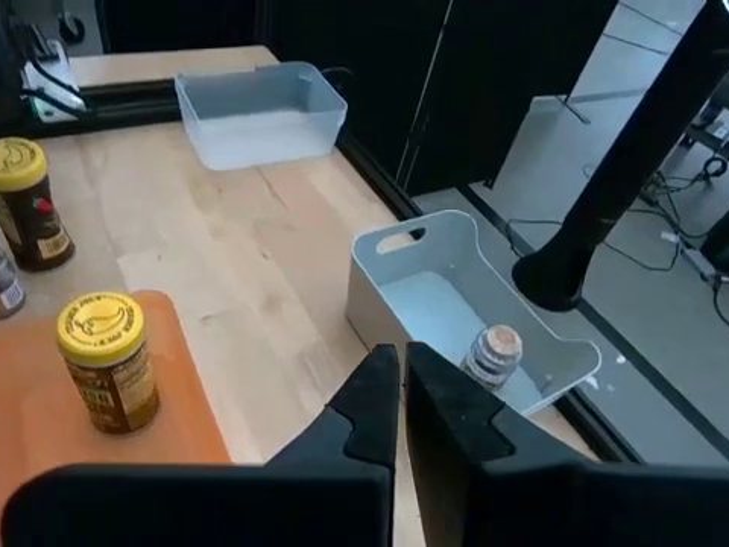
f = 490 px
Question: Am I right that the point at [152, 427] is closer to the camera than the point at [710, 104], or not?
Answer: Yes.

Question: what depth is the point at [632, 290] at
Tell me briefly.
Answer: From the lens, the point at [632, 290] is about 191 cm away.

Question: What's the camera depth reading for the point at [22, 31]? Tell me briefly.
Answer: The distance from the camera to the point at [22, 31] is 50 cm.

Question: Tell me if the point at [725, 350] is beyond 300 cm from the camera.
Answer: No.

Question: the camera and the point at [653, 85] more than 200 cm apart?
Answer: No.

Question: Please report the distance between the lens and the point at [252, 339]. Tell me briefly.
Answer: The distance from the camera to the point at [252, 339] is 43 cm.

